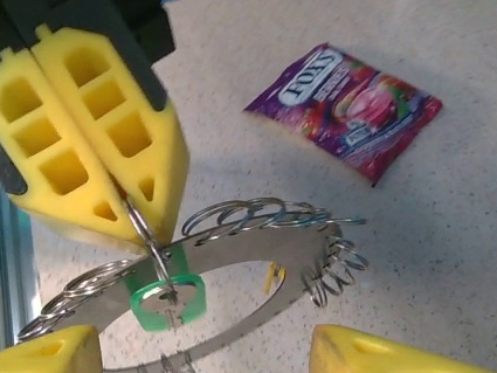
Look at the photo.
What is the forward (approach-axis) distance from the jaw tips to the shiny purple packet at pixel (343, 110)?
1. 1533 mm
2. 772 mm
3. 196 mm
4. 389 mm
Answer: 4. 389 mm
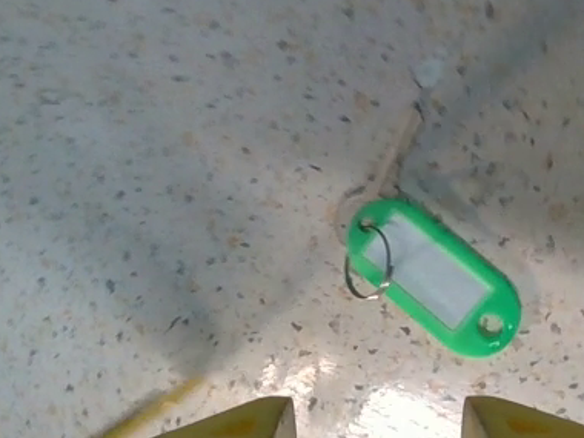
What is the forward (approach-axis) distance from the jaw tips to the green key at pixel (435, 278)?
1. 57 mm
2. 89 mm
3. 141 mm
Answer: 1. 57 mm
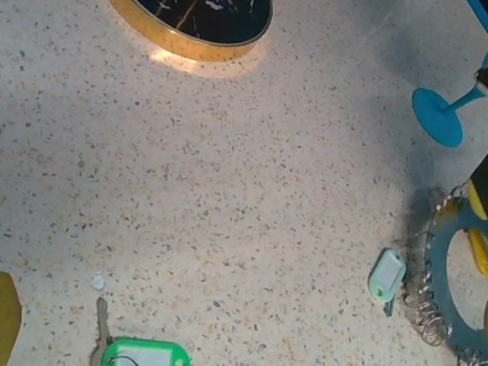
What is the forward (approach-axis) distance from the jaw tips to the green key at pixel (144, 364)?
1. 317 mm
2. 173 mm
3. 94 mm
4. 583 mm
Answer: 3. 94 mm
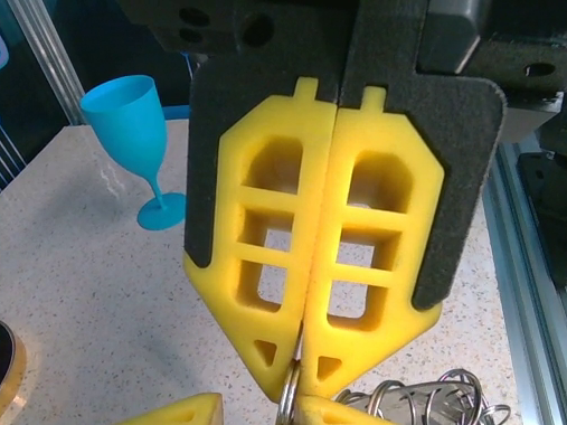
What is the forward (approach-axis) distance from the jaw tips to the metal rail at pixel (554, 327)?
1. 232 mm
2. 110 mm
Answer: 1. 232 mm
